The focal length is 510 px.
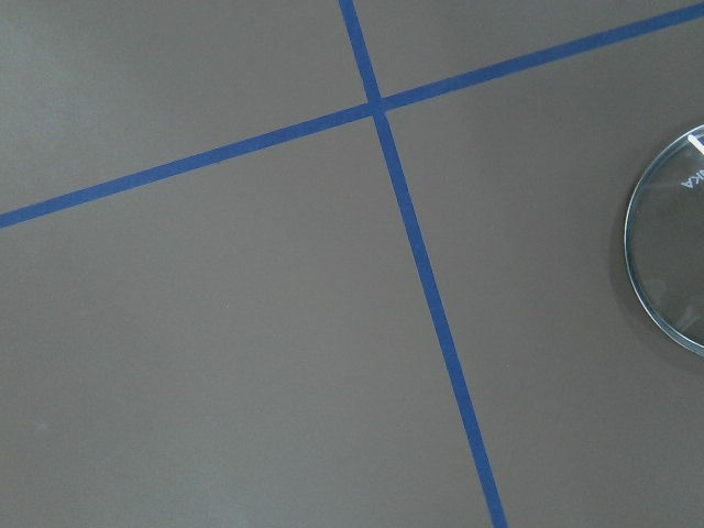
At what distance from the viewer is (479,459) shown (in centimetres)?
37.0

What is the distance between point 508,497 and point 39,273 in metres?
0.382

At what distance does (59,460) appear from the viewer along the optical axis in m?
0.379

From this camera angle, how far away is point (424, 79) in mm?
369

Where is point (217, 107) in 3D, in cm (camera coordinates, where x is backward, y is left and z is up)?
(-37.4, 9.9, 11.7)

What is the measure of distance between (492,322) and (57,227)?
32.7cm

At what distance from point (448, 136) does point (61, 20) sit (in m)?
0.300

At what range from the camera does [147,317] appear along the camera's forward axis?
37.7cm

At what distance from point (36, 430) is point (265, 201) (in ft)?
0.794

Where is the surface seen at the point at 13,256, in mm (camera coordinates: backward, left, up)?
(-380, 253, 7)

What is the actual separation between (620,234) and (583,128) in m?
0.081

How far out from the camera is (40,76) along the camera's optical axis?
379mm

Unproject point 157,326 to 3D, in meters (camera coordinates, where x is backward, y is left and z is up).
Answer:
(-0.377, 0.143, -0.044)

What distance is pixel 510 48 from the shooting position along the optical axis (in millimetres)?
367

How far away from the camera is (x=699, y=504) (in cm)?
36.4

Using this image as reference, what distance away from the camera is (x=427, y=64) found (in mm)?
369

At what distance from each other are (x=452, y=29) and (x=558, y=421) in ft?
0.962

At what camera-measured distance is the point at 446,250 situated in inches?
14.54
